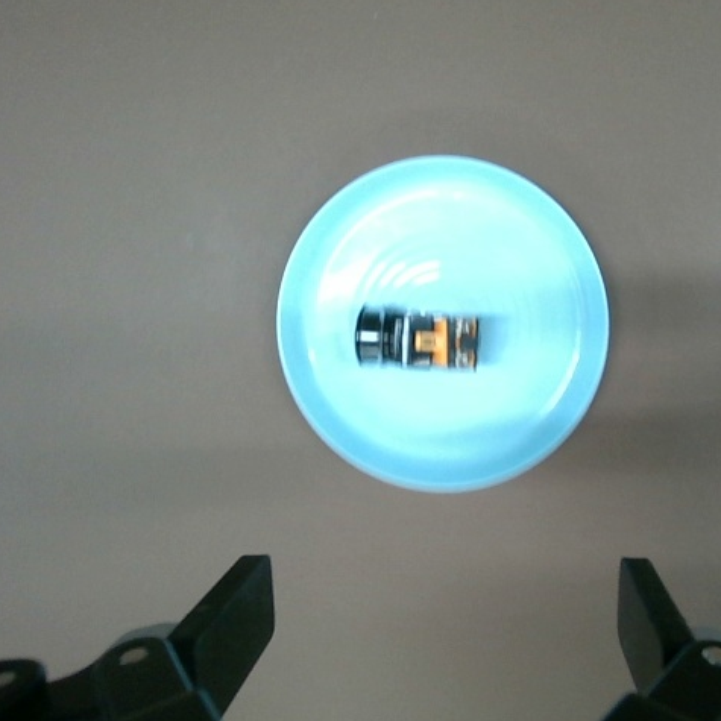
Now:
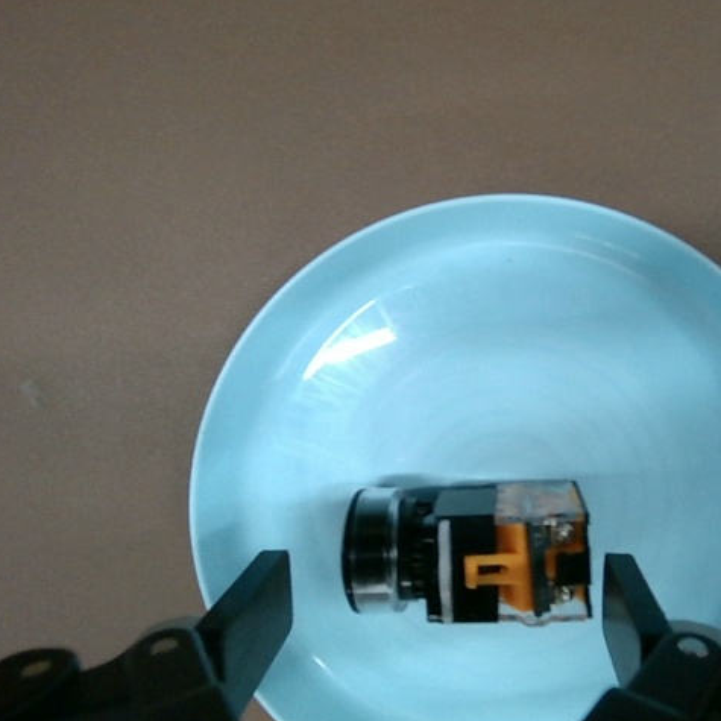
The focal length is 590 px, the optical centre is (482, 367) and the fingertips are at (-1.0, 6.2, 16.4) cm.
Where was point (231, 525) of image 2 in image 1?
[298, 317]
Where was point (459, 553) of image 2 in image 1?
[413, 331]
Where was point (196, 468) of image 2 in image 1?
[282, 287]
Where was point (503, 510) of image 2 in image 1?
[437, 316]
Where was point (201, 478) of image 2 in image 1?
[285, 291]
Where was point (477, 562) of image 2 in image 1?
[422, 336]
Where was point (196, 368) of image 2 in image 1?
[283, 236]
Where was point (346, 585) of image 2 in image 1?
[356, 348]
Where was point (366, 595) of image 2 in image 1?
[366, 356]
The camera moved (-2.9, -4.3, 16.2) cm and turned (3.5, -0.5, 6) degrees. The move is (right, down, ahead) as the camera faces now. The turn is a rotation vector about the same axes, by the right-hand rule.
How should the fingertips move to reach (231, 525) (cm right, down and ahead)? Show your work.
Same point in image 1: (298, 317)
Lens distortion: small
With the camera's turn undone = (298, 317) rotated by (-3.5, 0.5, -6) degrees = (302, 372)
Parallax in y = 372 - 525 = -153 px
Pixels from centre = 372 - 367 = 5 px
Depth = (focal length × move down - pixels from centre × move ahead) / parallax = (590 × (-4.3) - 5 × 16.2) / (-153) = (-2537 - 81) / (-153) = -2618 / (-153) = 17.1 cm
Right of the camera = (x - centre x) × depth / focal length = (231 - 482) × 17.1 / 590 = -7.3 cm
Down from the camera = (y - centre y) × depth / focal length = (525 - 367) × 17.1 / 590 = 4.6 cm
Offset = (right, down, depth) - fingertips = (-7.3, 4.6, 17.1) - (-1.0, 6.2, 16.4) = (-6.3, -1.6, 0.7) cm
Is that point where the fingertips would close? no
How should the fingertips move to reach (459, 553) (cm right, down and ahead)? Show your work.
Same point in image 1: (413, 331)
Lens distortion: small
With the camera's turn undone = (413, 331) rotated by (-3.5, 0.5, -6) degrees = (417, 374)
Parallax in y = 374 - 553 = -179 px
Pixels from centre = 374 - 367 = 7 px
Depth = (focal length × move down - pixels from centre × move ahead) / parallax = (590 × (-4.3) - 7 × 16.2) / (-179) = (-2537 - 113.4) / (-179) = -2650.4 / (-179) = 14.8 cm
Right of the camera = (x - centre x) × depth / focal length = (459 - 482) × 14.8 / 590 = -0.6 cm
Down from the camera = (y - centre y) × depth / focal length = (553 - 367) × 14.8 / 590 = 4.7 cm
Offset = (right, down, depth) - fingertips = (-0.6, 4.7, 14.8) - (-1.0, 6.2, 16.4) = (0.4, -1.5, -1.6) cm
Is that point where the fingertips would close? maybe
